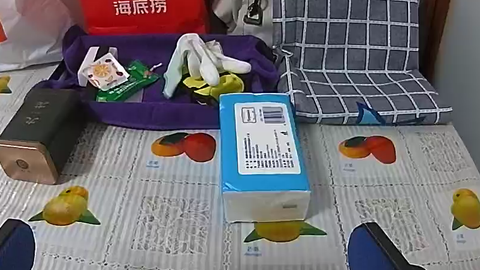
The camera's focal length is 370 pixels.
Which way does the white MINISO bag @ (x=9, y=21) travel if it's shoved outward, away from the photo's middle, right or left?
left

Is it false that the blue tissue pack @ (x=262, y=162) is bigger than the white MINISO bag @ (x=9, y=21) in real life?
yes

